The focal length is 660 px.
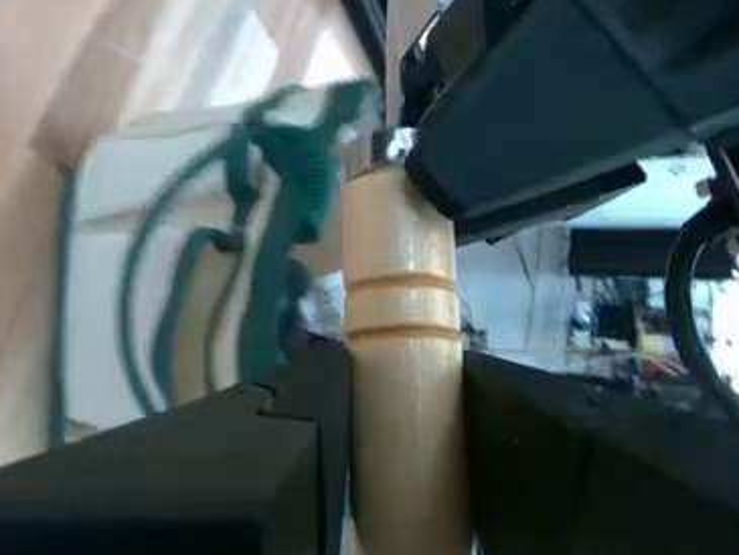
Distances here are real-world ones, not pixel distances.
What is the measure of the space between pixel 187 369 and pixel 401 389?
0.164 meters

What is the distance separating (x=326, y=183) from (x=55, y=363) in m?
0.159

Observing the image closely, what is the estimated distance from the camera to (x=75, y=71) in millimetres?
293

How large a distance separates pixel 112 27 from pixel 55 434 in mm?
195

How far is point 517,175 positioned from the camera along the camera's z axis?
0.090 metres

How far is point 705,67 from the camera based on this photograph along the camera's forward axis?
0.087 metres

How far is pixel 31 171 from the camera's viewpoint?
0.275 metres

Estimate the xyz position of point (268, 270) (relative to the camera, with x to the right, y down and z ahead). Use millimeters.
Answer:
(-34, -2, 221)

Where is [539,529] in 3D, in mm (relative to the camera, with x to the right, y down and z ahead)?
(18, 26, 70)

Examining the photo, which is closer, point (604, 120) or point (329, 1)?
point (604, 120)

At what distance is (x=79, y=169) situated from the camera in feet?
0.980

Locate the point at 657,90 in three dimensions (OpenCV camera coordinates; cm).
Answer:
(3.8, -2.5, 8.7)

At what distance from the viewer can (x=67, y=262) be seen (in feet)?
0.955

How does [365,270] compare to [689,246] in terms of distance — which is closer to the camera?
[365,270]

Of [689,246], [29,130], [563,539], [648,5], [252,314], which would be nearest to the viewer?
[563,539]

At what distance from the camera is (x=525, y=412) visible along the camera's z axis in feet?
0.240

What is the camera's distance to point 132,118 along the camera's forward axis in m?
0.327

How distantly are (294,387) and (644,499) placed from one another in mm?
39

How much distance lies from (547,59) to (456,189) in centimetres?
2.1

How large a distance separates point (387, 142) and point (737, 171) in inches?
3.73

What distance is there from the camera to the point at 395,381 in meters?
0.090

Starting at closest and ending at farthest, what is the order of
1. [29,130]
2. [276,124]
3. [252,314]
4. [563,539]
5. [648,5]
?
[563,539] → [648,5] → [252,314] → [276,124] → [29,130]

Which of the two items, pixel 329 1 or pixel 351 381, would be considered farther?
pixel 329 1
